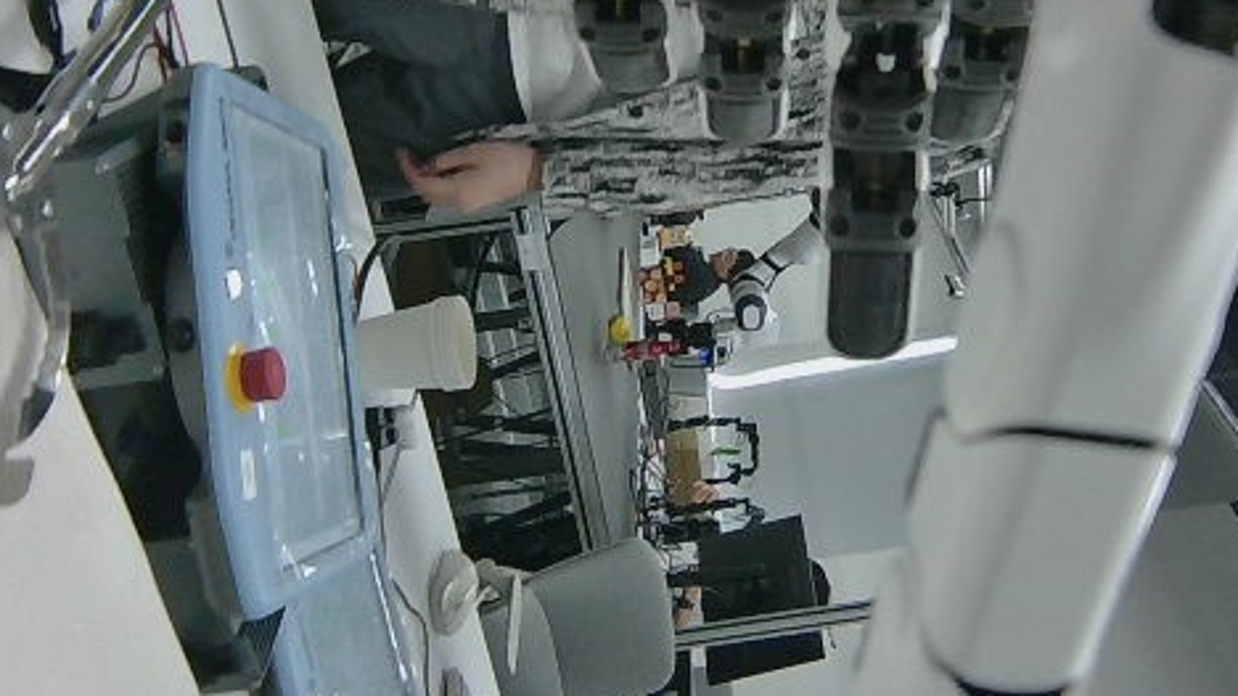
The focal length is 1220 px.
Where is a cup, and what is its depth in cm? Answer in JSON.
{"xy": [421, 348], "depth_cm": 104.4}
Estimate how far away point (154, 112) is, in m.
0.717
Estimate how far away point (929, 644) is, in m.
0.098
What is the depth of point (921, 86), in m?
0.199
